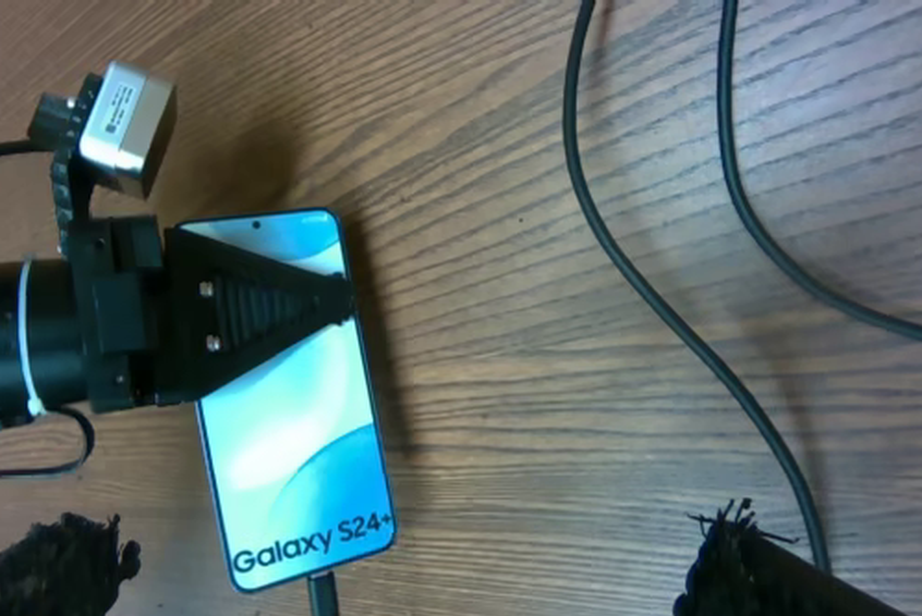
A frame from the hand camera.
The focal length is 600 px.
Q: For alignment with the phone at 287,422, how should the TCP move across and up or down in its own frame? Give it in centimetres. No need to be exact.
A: left by 5 and down by 7
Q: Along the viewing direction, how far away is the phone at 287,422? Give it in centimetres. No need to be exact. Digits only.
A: 26
